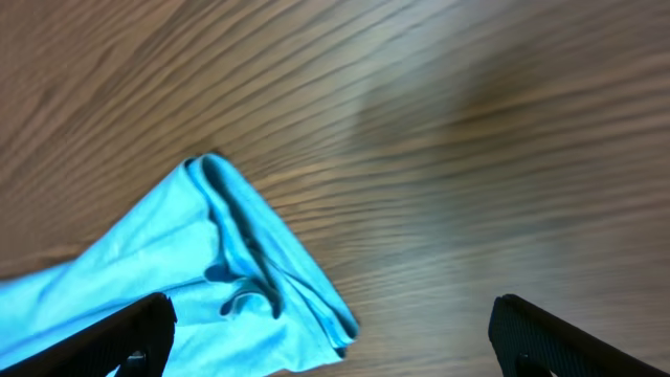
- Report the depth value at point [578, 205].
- About 7.0 inches from the camera.
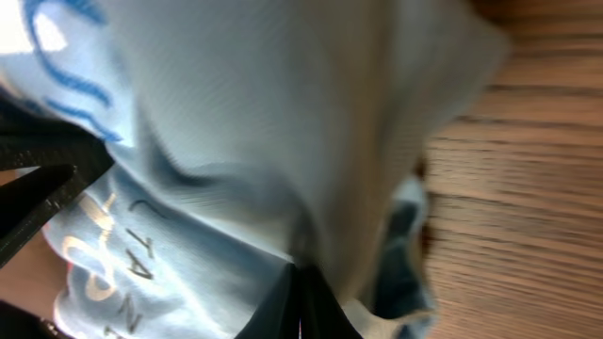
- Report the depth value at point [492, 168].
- About 3.7 inches from the camera.
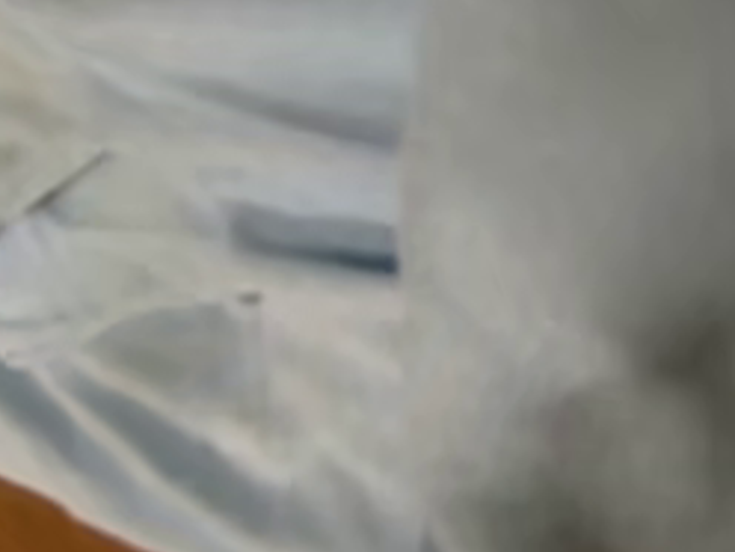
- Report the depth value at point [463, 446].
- About 6.9 inches from the camera.
